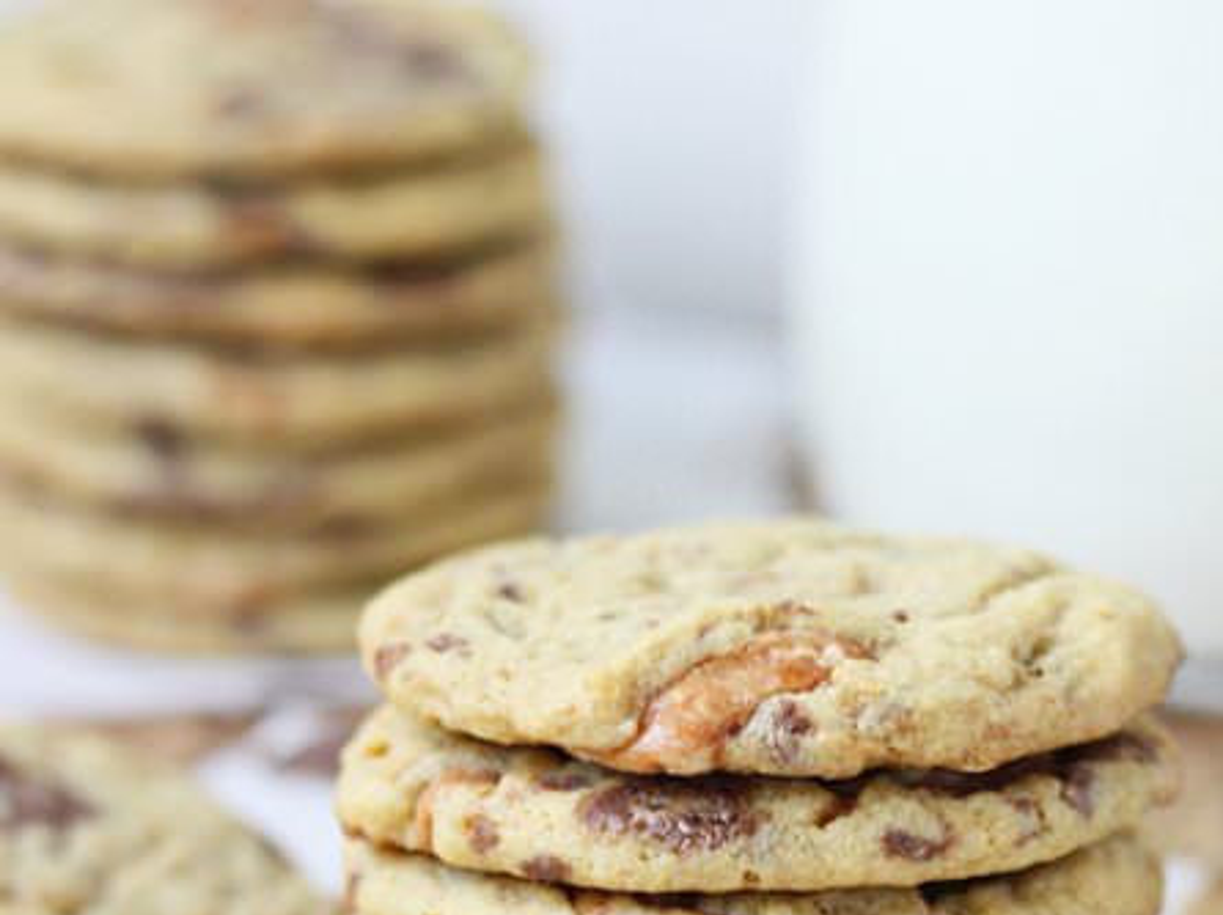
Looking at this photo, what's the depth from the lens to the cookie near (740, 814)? 34.6 centimeters
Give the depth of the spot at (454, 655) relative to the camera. 35.9 centimeters
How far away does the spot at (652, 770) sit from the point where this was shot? 34.5 centimeters
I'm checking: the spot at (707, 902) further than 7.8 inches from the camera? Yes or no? yes
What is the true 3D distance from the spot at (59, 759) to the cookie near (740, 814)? 12.3 centimeters
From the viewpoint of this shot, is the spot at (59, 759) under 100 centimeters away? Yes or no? yes
